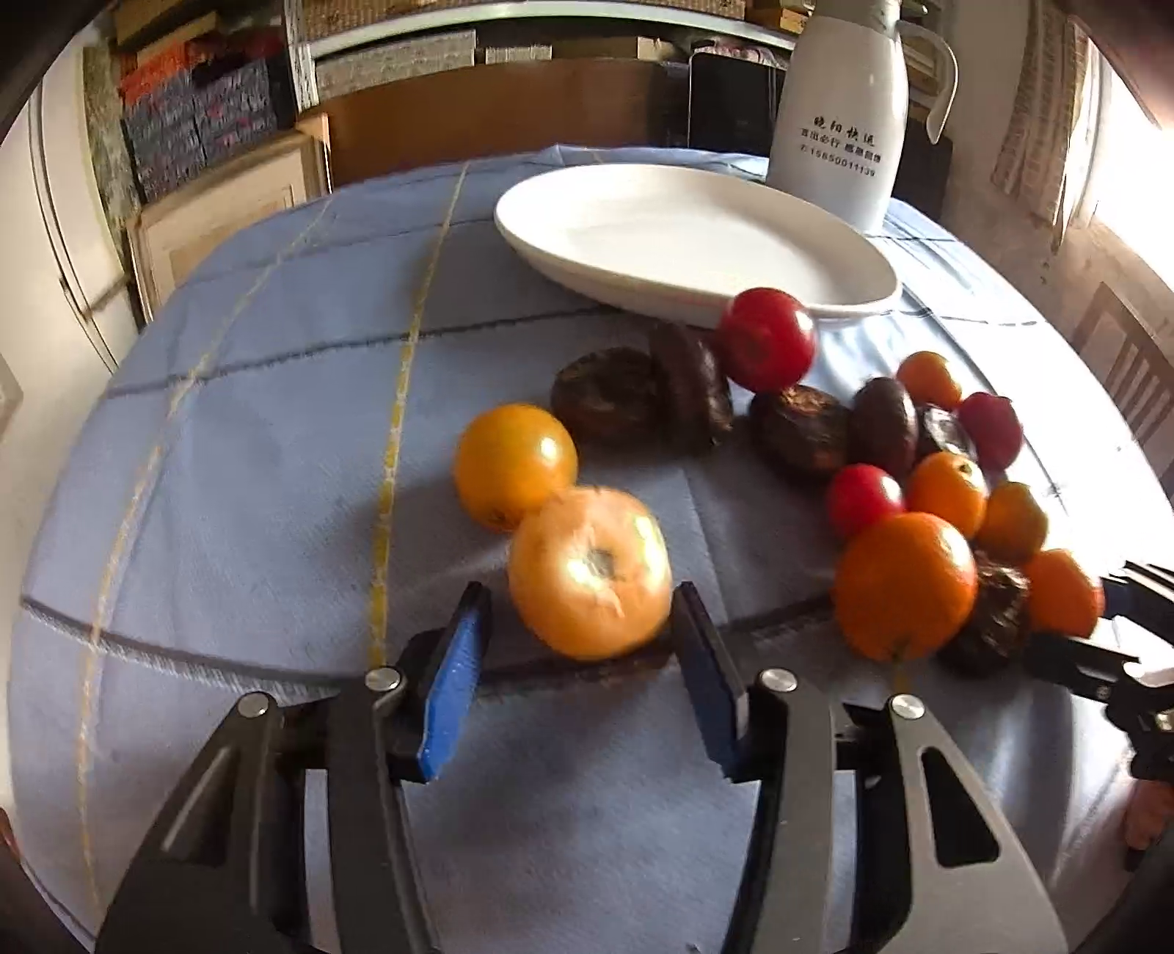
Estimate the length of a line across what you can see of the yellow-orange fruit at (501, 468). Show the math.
Real span ≈ 3.8 cm
Endpoints: (459, 501), (561, 423)
Span in pixels = sqrt((561 - 459)^2 + (501 - 423)^2) = 128 px
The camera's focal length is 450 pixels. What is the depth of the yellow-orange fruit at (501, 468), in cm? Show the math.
Depth = focal length * real span / span in pixels = 450 * 3.8 / 128 = 13.4 cm
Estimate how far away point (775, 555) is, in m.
0.14
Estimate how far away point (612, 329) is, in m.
0.21
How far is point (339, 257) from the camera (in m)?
0.28
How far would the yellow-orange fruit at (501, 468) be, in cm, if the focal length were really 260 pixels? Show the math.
Depth = focal length * real span / span in pixels = 260 * 3.8 / 128 = 7.7 cm
